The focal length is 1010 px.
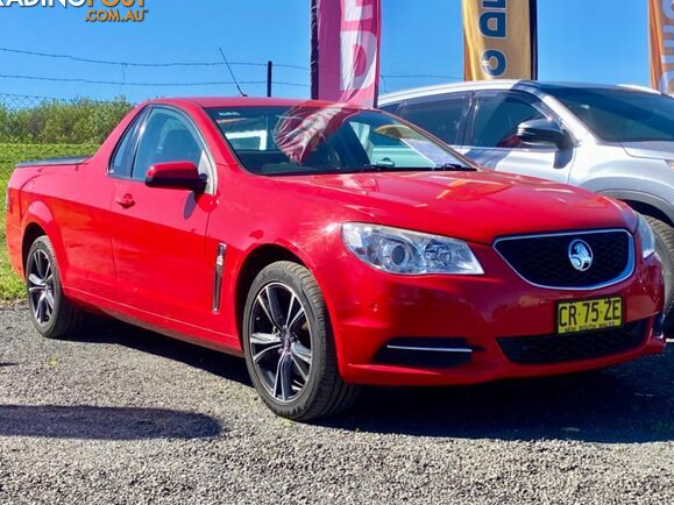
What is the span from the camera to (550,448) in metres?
4.10

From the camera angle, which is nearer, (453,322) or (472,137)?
(453,322)

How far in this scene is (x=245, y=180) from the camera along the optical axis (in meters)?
5.01

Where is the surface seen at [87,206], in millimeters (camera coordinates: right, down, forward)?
(-1517, -280, 6121)

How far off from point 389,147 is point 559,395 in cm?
175

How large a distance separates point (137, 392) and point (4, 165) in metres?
25.1

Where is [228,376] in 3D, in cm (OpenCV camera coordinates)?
(-60, 69, 559)

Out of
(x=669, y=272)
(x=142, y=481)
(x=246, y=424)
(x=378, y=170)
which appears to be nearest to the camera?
(x=142, y=481)

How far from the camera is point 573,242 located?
4.48 m

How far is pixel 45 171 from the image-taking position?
6899 mm

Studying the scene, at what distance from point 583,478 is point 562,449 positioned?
0.34 meters

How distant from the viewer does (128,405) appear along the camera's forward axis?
4935 mm

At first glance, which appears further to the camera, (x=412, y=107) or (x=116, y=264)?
(x=412, y=107)

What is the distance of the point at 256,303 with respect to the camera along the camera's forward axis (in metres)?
4.73

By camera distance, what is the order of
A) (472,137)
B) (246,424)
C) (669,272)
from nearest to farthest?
(246,424) → (669,272) → (472,137)

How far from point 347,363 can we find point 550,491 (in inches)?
41.8

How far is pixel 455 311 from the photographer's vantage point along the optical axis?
13.7 feet

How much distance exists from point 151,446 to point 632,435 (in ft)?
6.74

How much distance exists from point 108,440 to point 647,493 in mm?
2209

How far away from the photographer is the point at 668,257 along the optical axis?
21.2 ft

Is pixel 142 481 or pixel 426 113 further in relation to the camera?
pixel 426 113

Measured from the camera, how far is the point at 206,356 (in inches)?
242

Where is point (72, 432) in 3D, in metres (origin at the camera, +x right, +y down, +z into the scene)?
(-1.17, 0.80, 4.46)
